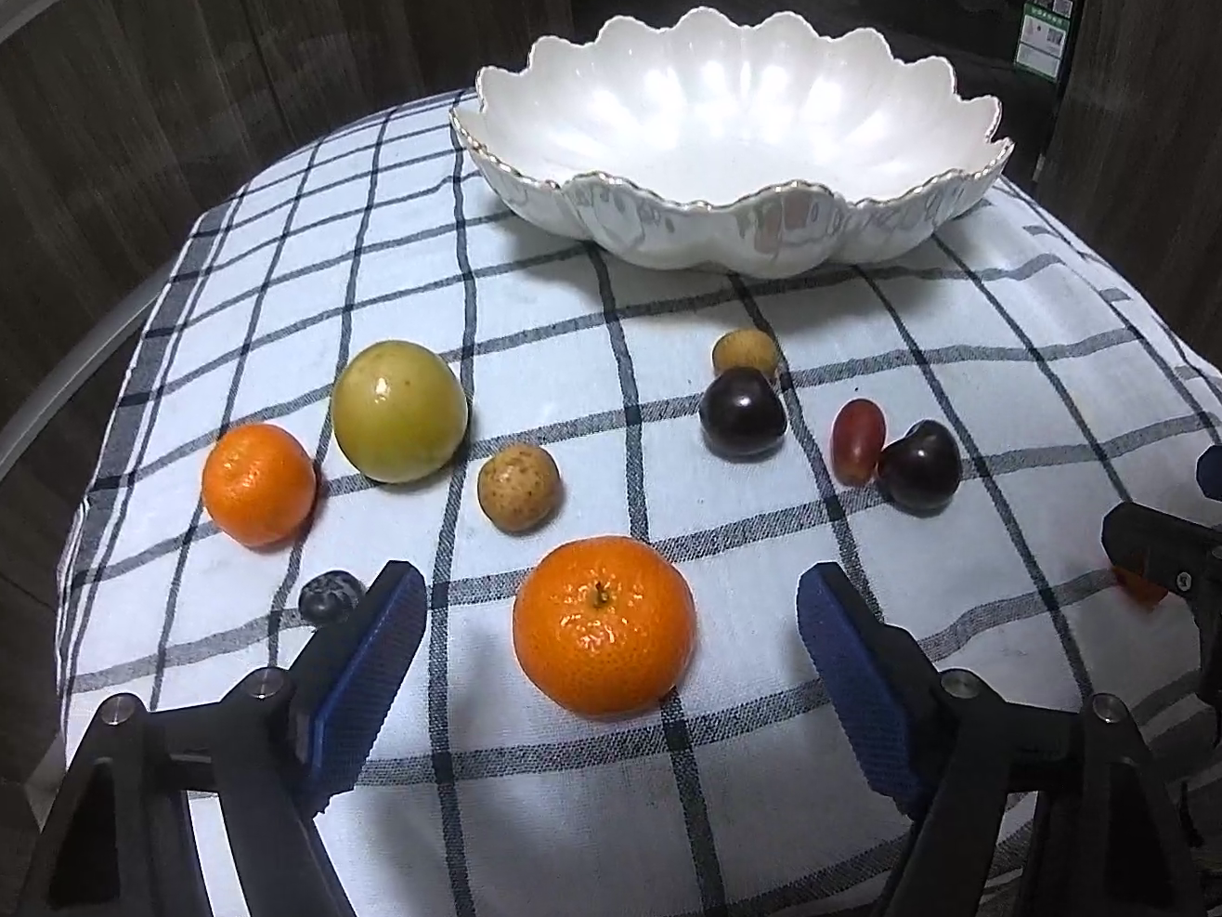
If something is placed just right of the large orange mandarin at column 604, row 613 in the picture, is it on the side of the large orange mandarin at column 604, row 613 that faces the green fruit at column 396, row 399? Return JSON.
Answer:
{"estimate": "no"}
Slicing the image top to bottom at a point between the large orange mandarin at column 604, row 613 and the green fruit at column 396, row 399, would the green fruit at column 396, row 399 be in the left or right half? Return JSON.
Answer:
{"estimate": "left"}
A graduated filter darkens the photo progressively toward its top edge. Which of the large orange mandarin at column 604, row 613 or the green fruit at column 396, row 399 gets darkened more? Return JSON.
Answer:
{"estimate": "the green fruit"}
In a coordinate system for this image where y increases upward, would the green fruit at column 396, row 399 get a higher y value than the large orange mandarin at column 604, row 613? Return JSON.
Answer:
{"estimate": "yes"}
